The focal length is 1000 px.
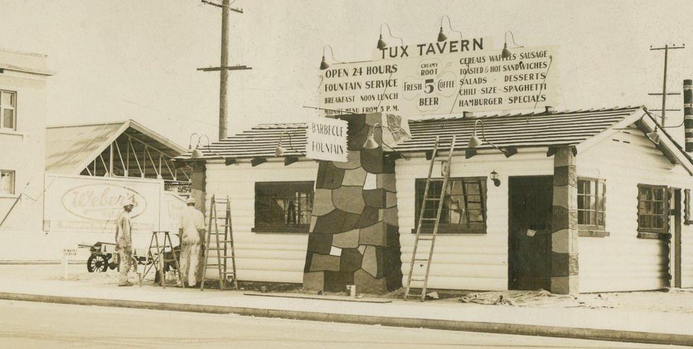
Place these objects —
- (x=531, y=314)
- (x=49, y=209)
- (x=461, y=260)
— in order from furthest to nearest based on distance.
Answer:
(x=49, y=209) → (x=461, y=260) → (x=531, y=314)

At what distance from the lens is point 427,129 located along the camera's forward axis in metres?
21.6

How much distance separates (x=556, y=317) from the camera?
15.4 meters

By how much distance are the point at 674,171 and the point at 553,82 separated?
226 inches

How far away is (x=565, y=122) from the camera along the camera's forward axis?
65.5 feet

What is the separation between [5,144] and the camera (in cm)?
3641

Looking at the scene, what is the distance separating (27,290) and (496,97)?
404 inches

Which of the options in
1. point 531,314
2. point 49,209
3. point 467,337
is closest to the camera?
point 467,337

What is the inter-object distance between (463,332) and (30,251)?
25.4 m

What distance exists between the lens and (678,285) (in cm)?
2327

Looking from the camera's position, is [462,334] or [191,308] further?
[191,308]

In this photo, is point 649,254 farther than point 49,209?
No

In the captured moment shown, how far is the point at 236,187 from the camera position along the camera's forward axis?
22890 mm

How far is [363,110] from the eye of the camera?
69.7 feet

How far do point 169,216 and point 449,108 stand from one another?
80.1 feet

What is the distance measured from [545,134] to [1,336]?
1089 cm

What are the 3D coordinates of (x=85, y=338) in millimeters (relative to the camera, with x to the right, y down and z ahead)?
(-3141, 1982, 12271)

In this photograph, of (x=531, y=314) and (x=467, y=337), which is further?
(x=531, y=314)

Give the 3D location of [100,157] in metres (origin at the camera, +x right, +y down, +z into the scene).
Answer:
(-11.27, -0.81, 46.33)

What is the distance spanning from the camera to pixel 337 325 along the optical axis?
49.7 feet

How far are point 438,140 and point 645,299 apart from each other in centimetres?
525

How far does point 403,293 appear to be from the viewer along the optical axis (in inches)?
782

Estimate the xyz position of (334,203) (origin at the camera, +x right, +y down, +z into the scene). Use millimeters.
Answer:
(-240, 596, 20693)
